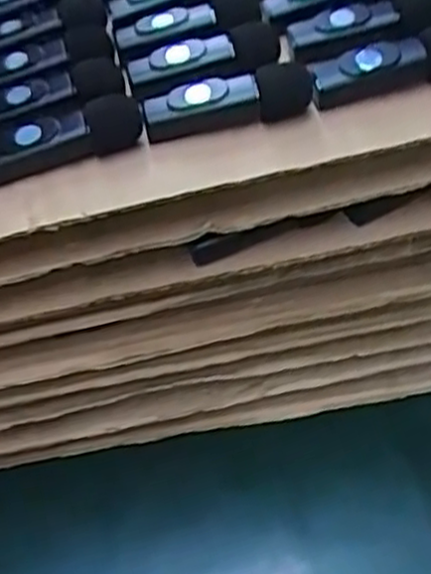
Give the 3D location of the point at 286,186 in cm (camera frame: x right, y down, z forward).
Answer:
(2.6, -3.7, 28.5)

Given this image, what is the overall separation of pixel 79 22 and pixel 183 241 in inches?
4.65

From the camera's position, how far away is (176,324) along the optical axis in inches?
12.99

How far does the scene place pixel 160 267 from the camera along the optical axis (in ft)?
0.999

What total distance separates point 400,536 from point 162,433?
128mm

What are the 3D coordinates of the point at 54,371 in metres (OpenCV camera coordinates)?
(-0.072, 0.038, 0.334)

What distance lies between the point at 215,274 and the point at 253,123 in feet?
0.202

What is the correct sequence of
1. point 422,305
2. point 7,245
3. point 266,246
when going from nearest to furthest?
point 7,245, point 266,246, point 422,305

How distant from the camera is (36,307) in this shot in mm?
307

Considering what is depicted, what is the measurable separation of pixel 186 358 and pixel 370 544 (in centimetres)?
12.2

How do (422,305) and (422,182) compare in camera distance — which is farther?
(422,305)

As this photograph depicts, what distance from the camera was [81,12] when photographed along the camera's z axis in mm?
345

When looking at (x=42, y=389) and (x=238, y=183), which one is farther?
(x=42, y=389)

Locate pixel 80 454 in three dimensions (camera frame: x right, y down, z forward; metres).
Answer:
(-0.069, 0.086, 0.381)

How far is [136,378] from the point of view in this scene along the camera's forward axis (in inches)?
13.80

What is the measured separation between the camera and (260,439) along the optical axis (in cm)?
38.5

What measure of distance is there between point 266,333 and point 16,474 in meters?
0.150

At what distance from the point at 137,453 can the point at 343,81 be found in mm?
206

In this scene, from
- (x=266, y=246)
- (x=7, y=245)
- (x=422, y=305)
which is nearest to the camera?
(x=7, y=245)

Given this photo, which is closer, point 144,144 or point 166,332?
point 144,144

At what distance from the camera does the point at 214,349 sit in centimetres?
34.6

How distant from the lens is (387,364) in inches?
15.02

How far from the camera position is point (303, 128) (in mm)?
294
